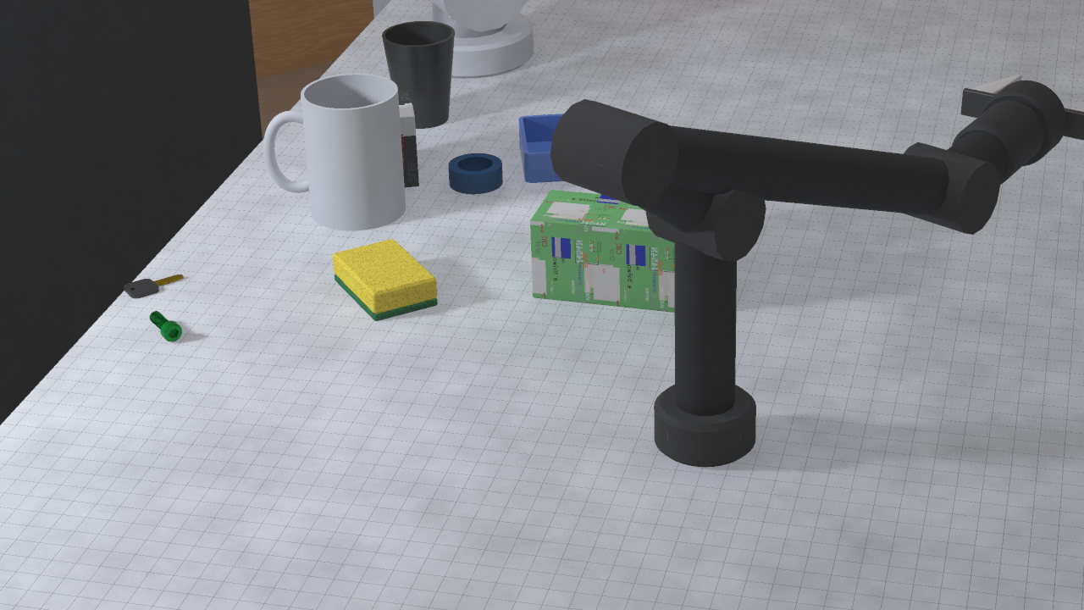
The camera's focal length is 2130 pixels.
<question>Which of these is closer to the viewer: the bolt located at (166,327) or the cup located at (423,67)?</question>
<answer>the bolt</answer>
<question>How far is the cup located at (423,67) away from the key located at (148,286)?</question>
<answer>0.39 meters</answer>
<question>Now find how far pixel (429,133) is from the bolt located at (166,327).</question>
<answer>0.45 meters</answer>
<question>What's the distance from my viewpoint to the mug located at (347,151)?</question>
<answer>1.83 meters</answer>
